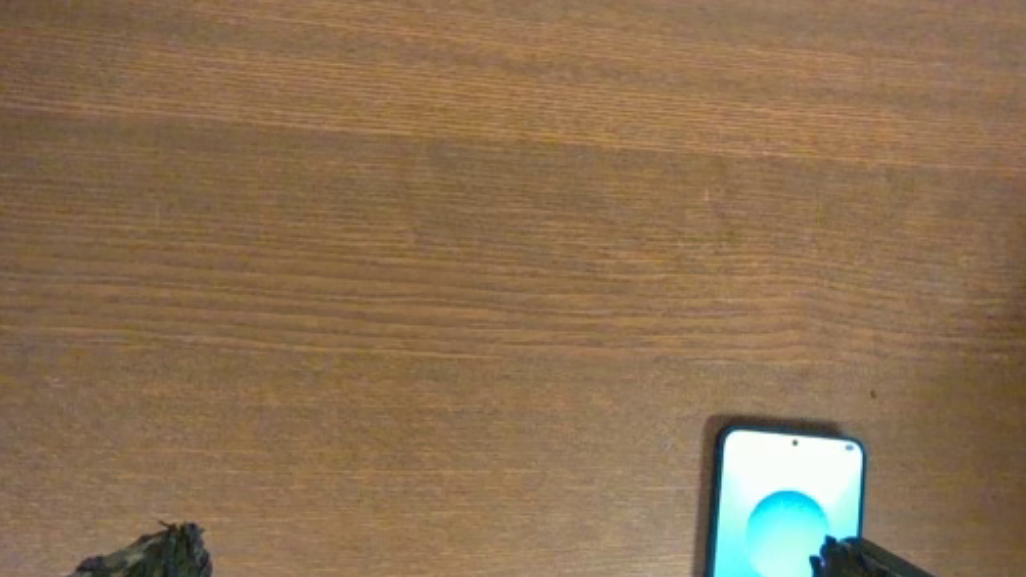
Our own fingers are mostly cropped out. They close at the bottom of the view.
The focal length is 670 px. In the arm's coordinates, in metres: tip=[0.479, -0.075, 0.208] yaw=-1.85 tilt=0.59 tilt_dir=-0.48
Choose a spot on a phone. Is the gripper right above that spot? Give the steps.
Phone: at (791, 475)
Spot straight below the gripper: (456, 459)
Gap right in the picture ~ 0.162 m
Gap up in the picture ~ -0.008 m
Picture right, in the arm's axes = (cos(yaw), sin(yaw)) = (cos(-1.85), sin(-1.85)) = (-0.276, -0.961)
Picture up, in the arm's axes = (-sin(yaw), cos(yaw)) = (0.961, -0.276)
Move = gap right * picture right + gap up * picture up = 0.162 * (-0.276, -0.961) + (-0.008) * (0.961, -0.276) = (-0.052, -0.153) m
New position = tip + move = (0.479, -0.075) + (-0.052, -0.153) = (0.427, -0.228) m
Length of the move = sqrt((-0.052)**2 + (-0.153)**2) = 0.162 m
Lined up (within 0.02 m)? 0.162 >= 0.02, so no
